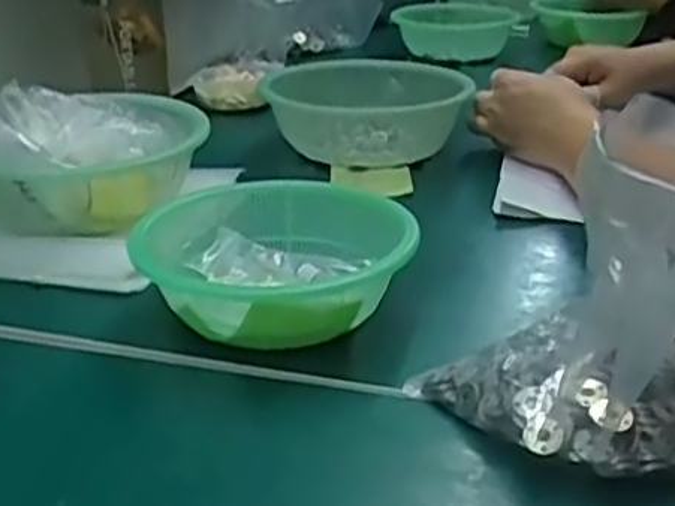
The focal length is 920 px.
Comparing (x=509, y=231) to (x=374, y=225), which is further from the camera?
(x=509, y=231)

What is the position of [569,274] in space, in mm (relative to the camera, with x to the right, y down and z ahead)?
(149, 14, 588)

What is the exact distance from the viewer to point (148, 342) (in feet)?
1.677

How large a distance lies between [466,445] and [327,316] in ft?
0.357

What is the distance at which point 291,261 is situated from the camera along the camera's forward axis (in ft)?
1.888

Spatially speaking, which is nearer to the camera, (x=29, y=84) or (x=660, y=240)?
(x=660, y=240)

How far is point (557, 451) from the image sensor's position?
0.387 m

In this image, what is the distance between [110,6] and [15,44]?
100mm

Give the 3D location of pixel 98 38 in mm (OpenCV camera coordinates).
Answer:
(-202, -181, 775)

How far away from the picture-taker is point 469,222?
27.91 inches

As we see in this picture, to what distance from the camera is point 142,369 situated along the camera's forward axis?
1.637 ft

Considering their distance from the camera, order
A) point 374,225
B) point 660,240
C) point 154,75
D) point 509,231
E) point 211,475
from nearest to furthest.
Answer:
point 660,240 → point 211,475 → point 374,225 → point 509,231 → point 154,75

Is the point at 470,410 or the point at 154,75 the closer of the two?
the point at 470,410

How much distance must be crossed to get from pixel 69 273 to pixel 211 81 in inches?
16.17

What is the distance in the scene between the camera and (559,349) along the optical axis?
1.439ft

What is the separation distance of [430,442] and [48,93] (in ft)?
1.505

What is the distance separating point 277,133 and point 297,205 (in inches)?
10.02

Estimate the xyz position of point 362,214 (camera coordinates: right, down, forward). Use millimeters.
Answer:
(16, -24, 571)

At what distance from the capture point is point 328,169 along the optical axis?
77.3cm

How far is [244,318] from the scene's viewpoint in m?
0.479

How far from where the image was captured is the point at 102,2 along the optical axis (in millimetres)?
761

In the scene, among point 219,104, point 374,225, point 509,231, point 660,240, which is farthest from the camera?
point 219,104

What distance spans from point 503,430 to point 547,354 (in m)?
0.049
